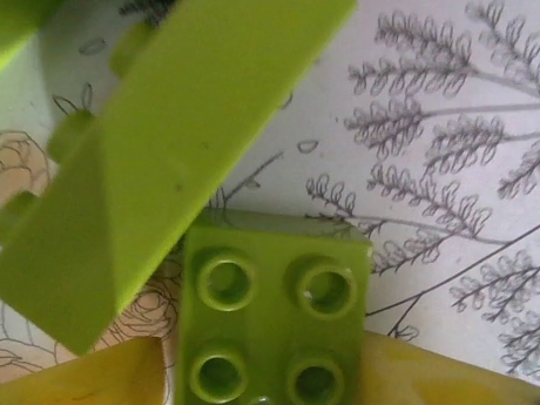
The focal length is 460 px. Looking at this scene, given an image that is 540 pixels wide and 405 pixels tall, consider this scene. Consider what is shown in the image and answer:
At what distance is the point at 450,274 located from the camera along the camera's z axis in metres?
0.098

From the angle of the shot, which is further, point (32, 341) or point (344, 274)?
point (32, 341)

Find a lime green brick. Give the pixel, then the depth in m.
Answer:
(267, 316), 0.077 m

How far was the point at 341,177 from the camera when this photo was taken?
9.4cm

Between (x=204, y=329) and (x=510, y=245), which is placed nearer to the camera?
(x=204, y=329)

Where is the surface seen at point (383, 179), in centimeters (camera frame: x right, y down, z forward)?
(2.3, -0.5, 9.5)

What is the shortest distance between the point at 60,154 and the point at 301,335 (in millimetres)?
48

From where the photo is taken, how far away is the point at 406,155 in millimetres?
94

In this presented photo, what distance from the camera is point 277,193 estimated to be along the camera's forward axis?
9.4cm

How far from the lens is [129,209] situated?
62 mm

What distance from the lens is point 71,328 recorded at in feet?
0.212

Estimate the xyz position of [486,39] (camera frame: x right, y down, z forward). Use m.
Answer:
(0.043, -0.032, 0.091)

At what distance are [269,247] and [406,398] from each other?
3.0cm

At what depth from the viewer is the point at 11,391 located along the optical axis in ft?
0.223

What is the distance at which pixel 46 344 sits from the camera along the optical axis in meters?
0.097

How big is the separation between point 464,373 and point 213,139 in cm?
5.3

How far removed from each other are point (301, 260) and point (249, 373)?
0.022m
